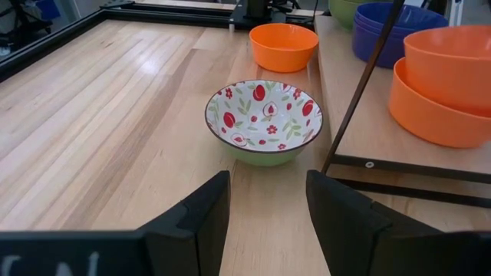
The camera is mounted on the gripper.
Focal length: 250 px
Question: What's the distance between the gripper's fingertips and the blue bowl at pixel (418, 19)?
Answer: 40.4 centimeters

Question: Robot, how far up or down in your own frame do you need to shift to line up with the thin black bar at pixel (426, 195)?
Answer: 8.4 centimeters down

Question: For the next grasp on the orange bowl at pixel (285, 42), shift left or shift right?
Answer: right

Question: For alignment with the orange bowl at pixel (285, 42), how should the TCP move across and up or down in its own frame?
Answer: 6.1 centimeters right, 7.0 centimeters up

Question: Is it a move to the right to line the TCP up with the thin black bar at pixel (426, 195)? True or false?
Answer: true

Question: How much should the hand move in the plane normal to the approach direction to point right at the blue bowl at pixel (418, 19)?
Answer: 24.2 centimeters right, 10.0 centimeters up

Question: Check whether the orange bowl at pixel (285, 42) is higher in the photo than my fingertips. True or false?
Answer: true

